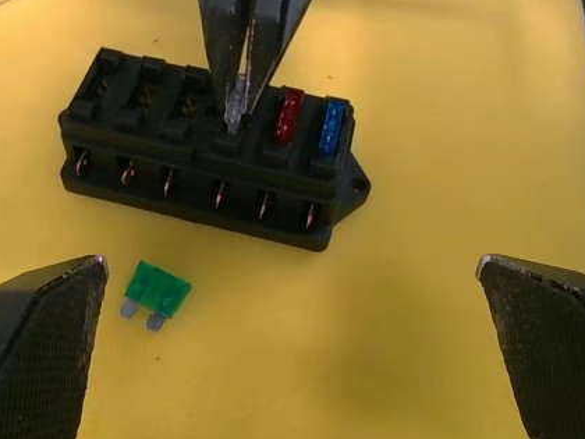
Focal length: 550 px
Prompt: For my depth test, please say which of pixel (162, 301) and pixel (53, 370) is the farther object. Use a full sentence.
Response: In terms of distance to the camera, between pixel (162, 301) and pixel (53, 370) the larger belongs to pixel (162, 301).

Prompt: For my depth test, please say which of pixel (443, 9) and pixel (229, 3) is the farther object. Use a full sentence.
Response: In terms of distance to the camera, between pixel (443, 9) and pixel (229, 3) the larger belongs to pixel (443, 9).

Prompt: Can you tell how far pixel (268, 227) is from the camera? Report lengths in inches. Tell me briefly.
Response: Pixel (268, 227) lies at roughly 7.0 inches from the camera.

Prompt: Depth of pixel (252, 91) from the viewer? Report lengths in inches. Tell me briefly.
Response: Pixel (252, 91) has a depth from the camera of 6.4 inches.

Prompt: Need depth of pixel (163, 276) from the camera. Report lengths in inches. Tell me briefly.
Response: Pixel (163, 276) appears at a camera distance of 6.7 inches.

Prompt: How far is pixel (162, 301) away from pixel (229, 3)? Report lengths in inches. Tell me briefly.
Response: Between pixel (162, 301) and pixel (229, 3), the distance is 3.5 inches.

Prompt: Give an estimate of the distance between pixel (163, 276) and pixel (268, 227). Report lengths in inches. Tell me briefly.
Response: The straight-line distance between pixel (163, 276) and pixel (268, 227) is 1.5 inches.

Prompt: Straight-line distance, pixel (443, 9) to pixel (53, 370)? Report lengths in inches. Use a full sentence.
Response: In the real scene, pixel (443, 9) and pixel (53, 370) are separated by 9.6 inches, point to point.

